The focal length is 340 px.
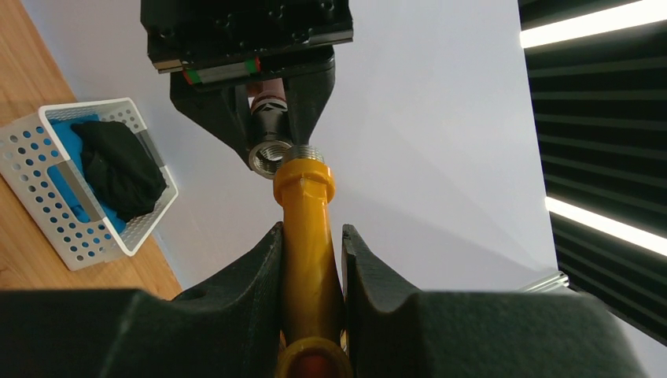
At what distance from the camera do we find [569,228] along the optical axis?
101.33 inches

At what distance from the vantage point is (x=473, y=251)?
0.903 metres

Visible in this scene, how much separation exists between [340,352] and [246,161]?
0.416ft

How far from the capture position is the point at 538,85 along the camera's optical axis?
231.5 cm

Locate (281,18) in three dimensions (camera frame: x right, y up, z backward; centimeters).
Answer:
(-1.9, 6.4, -12.8)

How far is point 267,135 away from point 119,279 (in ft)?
1.678

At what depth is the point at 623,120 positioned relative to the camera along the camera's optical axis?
185.3cm

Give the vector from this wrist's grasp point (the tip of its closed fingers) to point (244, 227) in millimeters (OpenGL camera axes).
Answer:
(-190, -73, -619)

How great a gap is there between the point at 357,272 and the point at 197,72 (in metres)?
0.099

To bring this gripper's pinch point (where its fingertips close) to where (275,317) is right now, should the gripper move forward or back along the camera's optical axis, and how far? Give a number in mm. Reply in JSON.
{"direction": "back", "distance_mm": 47}

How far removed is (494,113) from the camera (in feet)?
2.657

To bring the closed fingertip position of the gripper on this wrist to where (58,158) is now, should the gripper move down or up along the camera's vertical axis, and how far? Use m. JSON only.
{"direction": "up", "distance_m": 0.053}

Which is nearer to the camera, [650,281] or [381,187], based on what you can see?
[381,187]

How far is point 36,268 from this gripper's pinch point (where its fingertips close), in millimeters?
432

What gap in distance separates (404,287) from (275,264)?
0.042 m

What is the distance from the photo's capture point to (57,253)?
438 millimetres

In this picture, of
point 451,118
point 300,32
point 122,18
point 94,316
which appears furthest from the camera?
point 451,118

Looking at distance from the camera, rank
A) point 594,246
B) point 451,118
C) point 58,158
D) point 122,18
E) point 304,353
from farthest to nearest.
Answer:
1. point 594,246
2. point 451,118
3. point 122,18
4. point 58,158
5. point 304,353

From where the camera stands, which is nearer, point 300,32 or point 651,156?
point 300,32

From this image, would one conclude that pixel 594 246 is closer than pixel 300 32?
No

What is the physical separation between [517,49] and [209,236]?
2.713ft

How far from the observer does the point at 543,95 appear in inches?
90.95

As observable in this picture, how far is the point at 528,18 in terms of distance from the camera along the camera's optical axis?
7.366ft

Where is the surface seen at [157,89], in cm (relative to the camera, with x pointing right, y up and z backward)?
(-34.1, 19.2, -66.2)

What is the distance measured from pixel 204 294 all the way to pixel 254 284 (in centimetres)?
1.3

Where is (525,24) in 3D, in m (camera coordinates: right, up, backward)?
(1.313, 1.094, -2.251)

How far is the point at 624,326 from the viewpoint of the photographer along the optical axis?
0.797 metres
